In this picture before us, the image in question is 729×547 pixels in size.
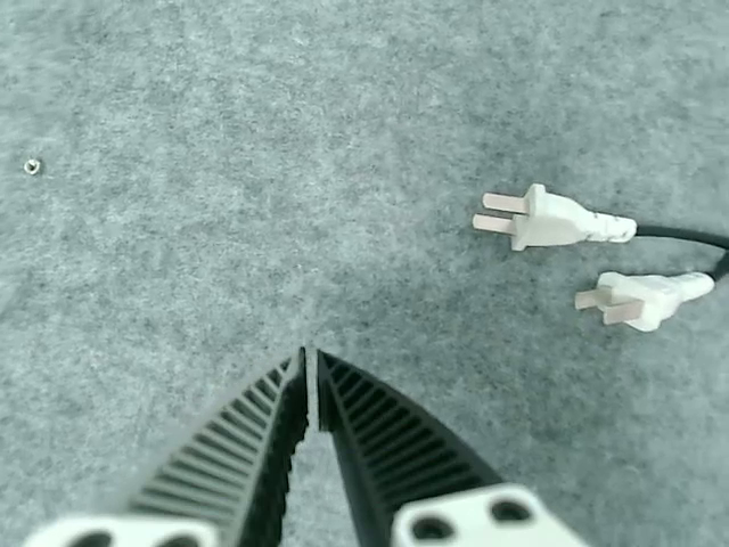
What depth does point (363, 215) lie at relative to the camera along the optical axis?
0.170 meters

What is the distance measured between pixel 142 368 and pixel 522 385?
0.122m

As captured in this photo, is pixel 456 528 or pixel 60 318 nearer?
pixel 456 528

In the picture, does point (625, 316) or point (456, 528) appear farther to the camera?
point (625, 316)

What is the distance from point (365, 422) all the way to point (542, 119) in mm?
125

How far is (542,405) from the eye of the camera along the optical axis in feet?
0.545

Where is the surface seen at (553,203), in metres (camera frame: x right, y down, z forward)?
(0.058, -0.019, 0.159)

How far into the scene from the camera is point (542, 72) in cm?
17.4

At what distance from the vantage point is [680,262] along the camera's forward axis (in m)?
0.170

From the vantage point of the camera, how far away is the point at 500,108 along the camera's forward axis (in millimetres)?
173

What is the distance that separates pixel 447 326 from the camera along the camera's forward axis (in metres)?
0.168

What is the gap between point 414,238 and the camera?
170 millimetres

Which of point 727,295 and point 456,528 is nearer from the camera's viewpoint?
point 456,528

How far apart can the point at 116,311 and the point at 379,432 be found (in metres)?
0.110

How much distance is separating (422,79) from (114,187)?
0.108m

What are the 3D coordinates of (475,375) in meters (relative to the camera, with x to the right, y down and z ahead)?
(0.036, 0.035, 0.167)

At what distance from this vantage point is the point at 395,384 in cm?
16.6

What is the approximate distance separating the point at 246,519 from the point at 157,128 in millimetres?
138

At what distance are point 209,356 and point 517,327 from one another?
100 millimetres

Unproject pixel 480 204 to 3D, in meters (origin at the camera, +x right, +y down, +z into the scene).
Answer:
(0.038, -0.020, 0.171)

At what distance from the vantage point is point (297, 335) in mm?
167
